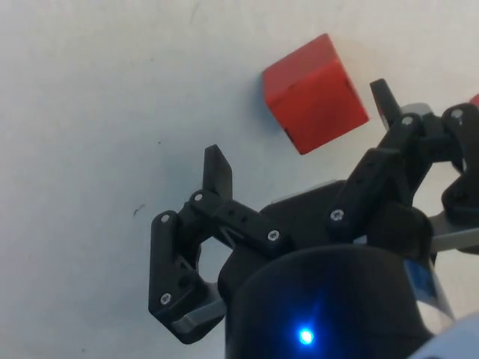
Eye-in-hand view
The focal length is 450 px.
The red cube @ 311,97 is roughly 5 centimeters across.
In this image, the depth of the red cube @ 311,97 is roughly 28 centimeters.
